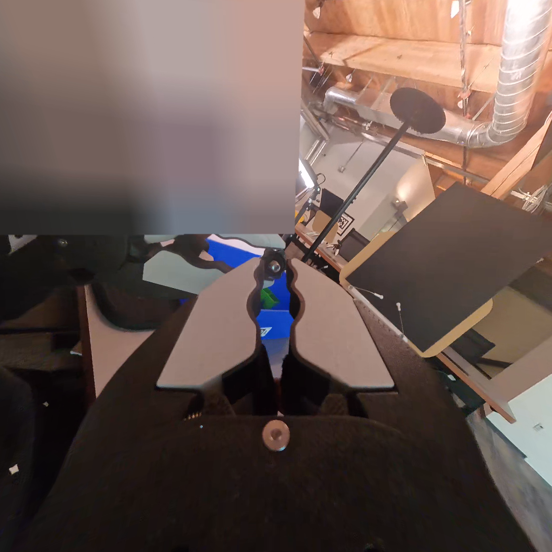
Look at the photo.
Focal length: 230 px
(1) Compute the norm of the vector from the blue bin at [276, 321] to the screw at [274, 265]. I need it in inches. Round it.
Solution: It comes to 12 inches.
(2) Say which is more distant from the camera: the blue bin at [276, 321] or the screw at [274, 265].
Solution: It's the blue bin.
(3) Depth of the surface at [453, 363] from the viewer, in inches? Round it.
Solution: It's about 58 inches away.
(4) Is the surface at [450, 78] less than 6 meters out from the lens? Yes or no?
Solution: yes
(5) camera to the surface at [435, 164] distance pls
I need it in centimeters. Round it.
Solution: Close to 438 centimeters.
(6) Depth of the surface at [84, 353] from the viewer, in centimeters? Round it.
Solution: About 28 centimeters.
